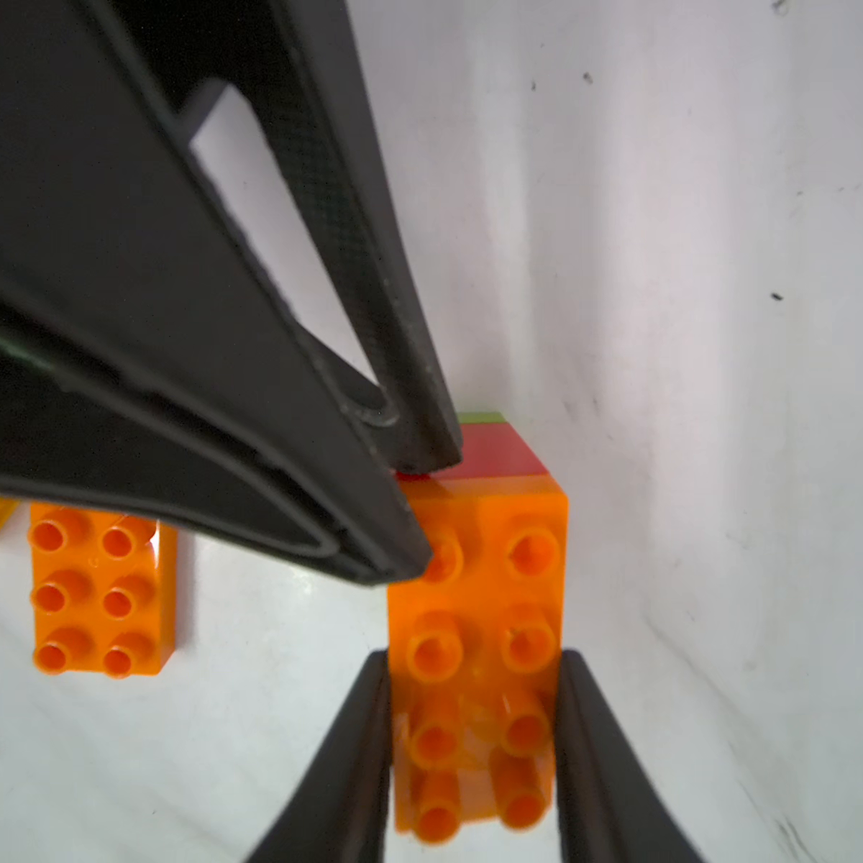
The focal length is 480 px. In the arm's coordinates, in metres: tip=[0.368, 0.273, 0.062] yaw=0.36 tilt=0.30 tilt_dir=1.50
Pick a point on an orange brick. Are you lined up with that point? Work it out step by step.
Orange brick: pixel (481, 598)
Where the gripper would land: (474, 689)
Offset right in the image ≈ 0.000 m
Offset up in the image ≈ 0.025 m
Image right, in the arm's axes = (cos(yaw), sin(yaw)) = (cos(0.36), sin(0.36)) = (0.936, 0.352)
Image up, in the arm's axes = (-sin(yaw), cos(yaw)) = (-0.352, 0.936)
Move = offset right × image right + offset up × image up = 0.000 × (0.936, 0.352) + 0.025 × (-0.352, 0.936) = (-0.009, 0.023) m
Target = tip + move = (0.368, 0.273) + (-0.009, 0.023) = (0.359, 0.296) m
Length of the move = √((-0.009)² + 0.023²) = 0.025 m
Lined up (within 0.02 m)? 0.025 ≥ 0.02, so no
